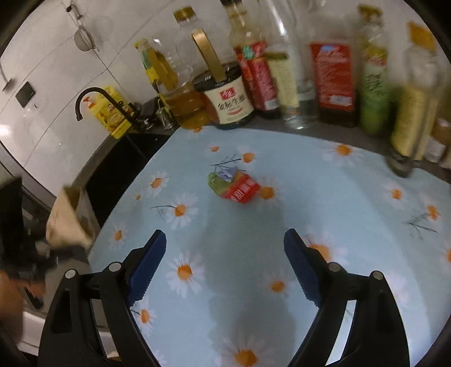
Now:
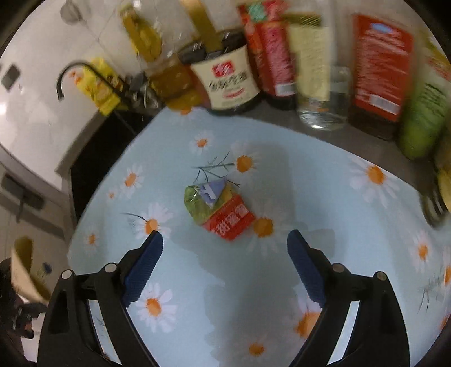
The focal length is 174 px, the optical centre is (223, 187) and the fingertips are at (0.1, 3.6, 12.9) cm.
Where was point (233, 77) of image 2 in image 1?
[234, 99]
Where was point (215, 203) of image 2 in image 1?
[231, 180]
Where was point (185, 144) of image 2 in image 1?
[201, 151]
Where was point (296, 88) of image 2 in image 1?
[278, 102]
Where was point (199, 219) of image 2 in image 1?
[221, 192]
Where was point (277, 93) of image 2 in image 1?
[266, 107]
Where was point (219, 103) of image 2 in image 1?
[225, 119]
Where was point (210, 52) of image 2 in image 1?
[218, 82]
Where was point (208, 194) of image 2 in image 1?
[226, 175]
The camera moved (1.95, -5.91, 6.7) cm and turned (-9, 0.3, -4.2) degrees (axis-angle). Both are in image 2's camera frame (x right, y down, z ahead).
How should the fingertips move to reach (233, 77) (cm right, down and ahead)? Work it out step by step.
Same point in image 1: (234, 99)
Lens distortion: too large to triangulate
Depth by eye ≈ 18.2 cm
Right of the camera ≈ 1.2 cm
Down from the camera ≈ -13.4 cm
From the fingertips = (right, down, depth) - fingertips = (1.2, -13.4, 18.2) - (0.1, 3.6, 12.9) = (1.1, -17.0, 5.3) cm
If I closed now, would that point be between the fingertips? no
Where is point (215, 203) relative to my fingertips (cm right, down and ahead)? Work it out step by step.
Same point in image 1: (231, 180)
Lens distortion: small
Corrected for the turn = (231, 180) rotated by (9, -0.3, 4.2) degrees = (232, 153)
Parallax in y = 153 - 203 = -50 px
Pixels from centre = 153 - 187 = -34 px
Depth = (focal length * move down - pixels from centre * move ahead) / parallax = (174 * (-5.91) - (-34) * 6.7) / (-50) = (-1028.34 - (-227.8)) / (-50) = -800.54 / (-50) = 16.0 cm
Right of the camera = (x - centre x) * depth / focal length = (215 - 223) * 16.0 / 174 = -0.7 cm
Down from the camera = (y - centre y) * depth / focal length = (203 - 187) * 16.0 / 174 = 1.5 cm
From the fingertips = (right, down, depth) - fingertips = (-0.7, 1.5, 16.0) - (0.1, 3.6, 12.9) = (-0.8, -2.1, 3.1) cm
If I closed now, would that point be between the fingertips? no
